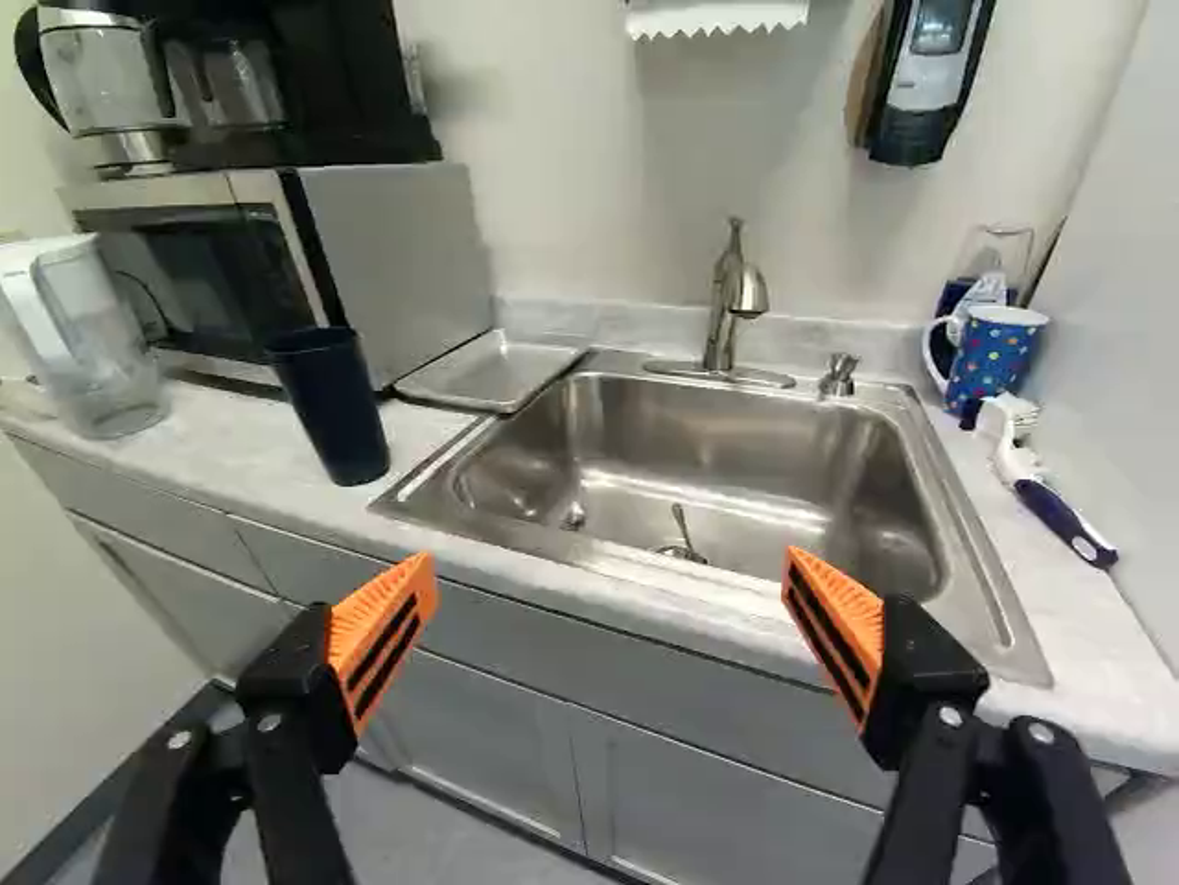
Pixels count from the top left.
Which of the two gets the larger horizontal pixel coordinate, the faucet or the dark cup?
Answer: the faucet
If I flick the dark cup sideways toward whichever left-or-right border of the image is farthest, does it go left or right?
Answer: right
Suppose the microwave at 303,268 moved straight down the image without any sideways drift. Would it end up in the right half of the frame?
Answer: no
